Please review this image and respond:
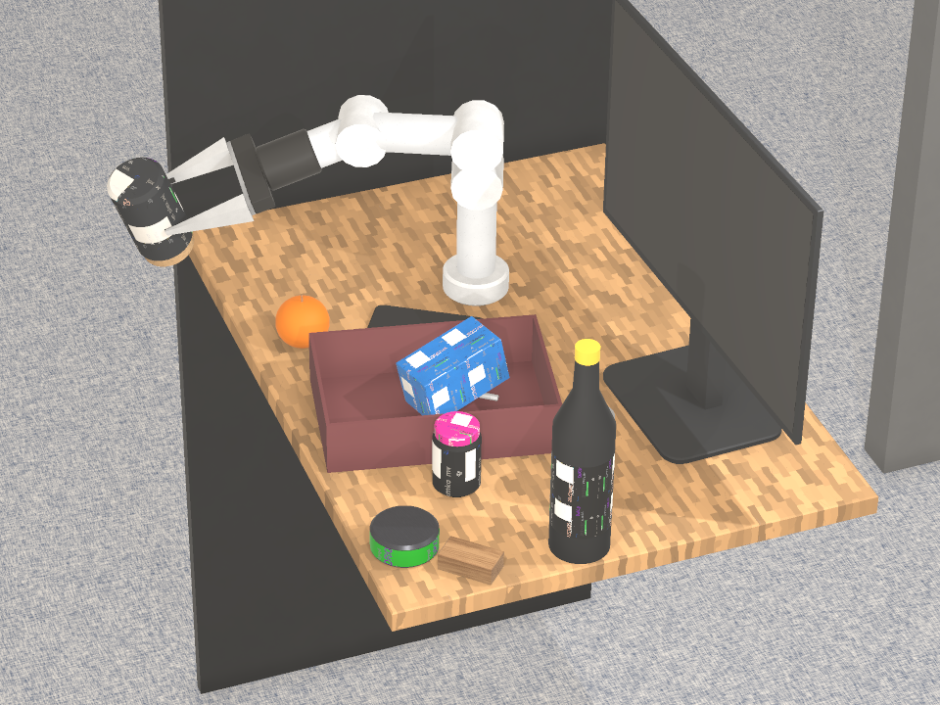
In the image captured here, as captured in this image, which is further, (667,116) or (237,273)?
(237,273)

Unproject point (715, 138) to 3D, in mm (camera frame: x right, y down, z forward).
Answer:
(298, -260, 3669)

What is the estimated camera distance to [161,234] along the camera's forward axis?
4.060 meters

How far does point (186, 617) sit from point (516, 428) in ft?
4.170

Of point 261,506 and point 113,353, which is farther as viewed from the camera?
point 113,353

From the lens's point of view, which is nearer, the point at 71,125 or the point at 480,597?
the point at 480,597

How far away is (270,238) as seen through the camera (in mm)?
4238

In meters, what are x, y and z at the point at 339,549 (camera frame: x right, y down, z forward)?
(-0.204, 0.308, 4.714)

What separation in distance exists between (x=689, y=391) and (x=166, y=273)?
198.0 centimetres

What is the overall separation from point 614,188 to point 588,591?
3.749 feet

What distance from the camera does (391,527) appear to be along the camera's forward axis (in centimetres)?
367.5

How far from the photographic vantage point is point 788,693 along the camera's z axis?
479.8 cm

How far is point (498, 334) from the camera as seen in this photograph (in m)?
3.973

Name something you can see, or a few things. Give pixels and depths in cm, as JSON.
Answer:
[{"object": "bottle", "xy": [583, 465], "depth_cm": 358.7}, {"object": "can", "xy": [404, 537], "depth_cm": 366.1}]

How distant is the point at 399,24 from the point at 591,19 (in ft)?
0.973

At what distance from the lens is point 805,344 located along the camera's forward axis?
3565 mm

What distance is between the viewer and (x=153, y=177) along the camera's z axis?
401.3 cm

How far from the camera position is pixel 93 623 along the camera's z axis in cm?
491.5
